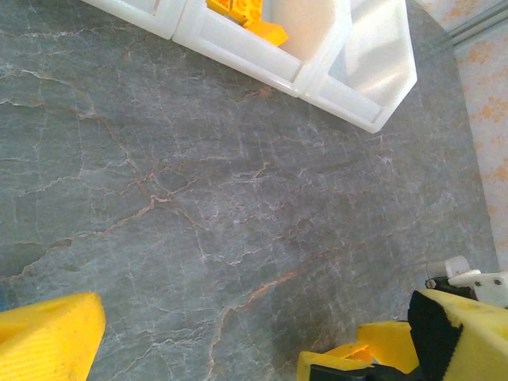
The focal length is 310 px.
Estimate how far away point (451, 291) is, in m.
0.183
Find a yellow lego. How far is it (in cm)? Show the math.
Pixel: (272, 32)
Edge pixels: (253, 21), (286, 40)
Span in the image = √((286 − 253)² + (40 − 21)²) = 38 px
Physical span ≈ 3.5 cm
Distance = focal length × physical span / span in the image = 310 × 3.5 / 38 = 28.6 cm
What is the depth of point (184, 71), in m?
0.244
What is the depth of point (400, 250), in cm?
37.8
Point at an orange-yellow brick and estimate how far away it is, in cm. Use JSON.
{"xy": [244, 11], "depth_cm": 28.1}
